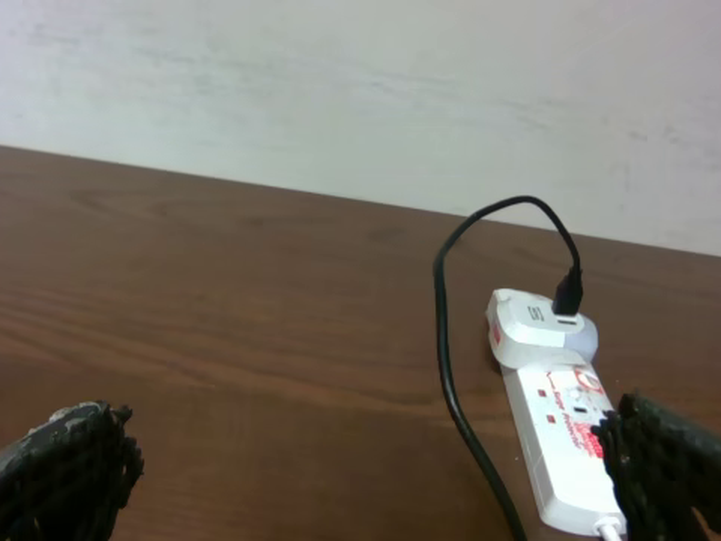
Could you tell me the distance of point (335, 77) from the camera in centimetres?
54.8

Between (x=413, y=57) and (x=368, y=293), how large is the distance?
27.5cm

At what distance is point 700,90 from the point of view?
1.792 ft

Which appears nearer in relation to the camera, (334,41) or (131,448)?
(131,448)

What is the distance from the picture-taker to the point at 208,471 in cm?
27.2

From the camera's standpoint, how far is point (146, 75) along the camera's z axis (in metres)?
0.559

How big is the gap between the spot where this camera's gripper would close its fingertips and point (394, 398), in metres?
0.252

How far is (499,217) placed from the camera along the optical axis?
638 millimetres

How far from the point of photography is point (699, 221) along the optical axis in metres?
0.624

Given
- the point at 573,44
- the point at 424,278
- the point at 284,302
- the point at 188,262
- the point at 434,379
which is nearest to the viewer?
the point at 434,379

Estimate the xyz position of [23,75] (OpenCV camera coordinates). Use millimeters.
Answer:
(-402, -232, 570)

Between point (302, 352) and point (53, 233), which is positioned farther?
point (53, 233)

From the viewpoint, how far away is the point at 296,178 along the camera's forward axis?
614mm

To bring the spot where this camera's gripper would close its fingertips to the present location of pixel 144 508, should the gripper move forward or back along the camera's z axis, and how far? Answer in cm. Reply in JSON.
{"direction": "forward", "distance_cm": 15.4}

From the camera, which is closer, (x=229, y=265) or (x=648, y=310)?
(x=229, y=265)

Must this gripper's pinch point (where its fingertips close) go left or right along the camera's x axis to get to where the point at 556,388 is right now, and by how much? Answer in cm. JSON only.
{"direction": "right", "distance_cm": 13.4}

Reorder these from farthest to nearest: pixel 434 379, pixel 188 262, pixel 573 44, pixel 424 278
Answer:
1. pixel 573 44
2. pixel 424 278
3. pixel 188 262
4. pixel 434 379

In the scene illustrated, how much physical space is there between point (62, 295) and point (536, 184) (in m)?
0.524

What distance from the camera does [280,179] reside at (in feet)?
2.021

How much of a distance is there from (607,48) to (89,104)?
60.0cm

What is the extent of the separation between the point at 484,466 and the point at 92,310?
307 mm

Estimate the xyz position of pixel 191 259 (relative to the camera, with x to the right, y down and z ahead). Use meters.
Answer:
(-0.159, -0.011, 0.457)

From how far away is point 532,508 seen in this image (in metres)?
0.280

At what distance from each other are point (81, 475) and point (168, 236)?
0.439m

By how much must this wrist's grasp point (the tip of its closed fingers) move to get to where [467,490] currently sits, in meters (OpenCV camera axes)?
(0.064, 0.094, 0.190)

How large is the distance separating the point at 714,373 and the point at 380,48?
1.471 feet

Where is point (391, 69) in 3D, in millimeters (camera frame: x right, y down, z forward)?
(34, -224, 542)
